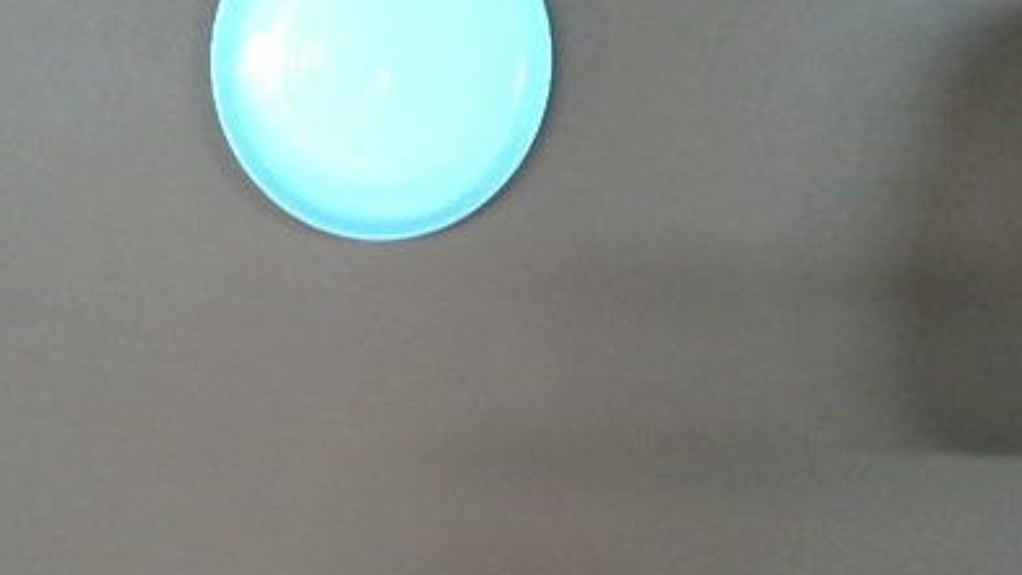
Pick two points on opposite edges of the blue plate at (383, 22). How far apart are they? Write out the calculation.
True span ≈ 18.4 cm
Opposite edges: (211, 58), (550, 58)
Span in the image = 550 − 211 = 339 px
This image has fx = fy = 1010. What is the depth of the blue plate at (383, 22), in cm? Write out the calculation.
Depth = focal length × true span ÷ span in the image = 1010 × 18.4 ÷ 339 = 54.8 cm
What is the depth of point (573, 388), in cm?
61.1
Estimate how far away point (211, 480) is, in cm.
63.7
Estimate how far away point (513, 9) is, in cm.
53.9
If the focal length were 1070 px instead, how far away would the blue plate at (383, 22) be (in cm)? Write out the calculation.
Depth = focal length × true span ÷ span in the image = 1070 × 18.4 ÷ 339 = 58.1 cm
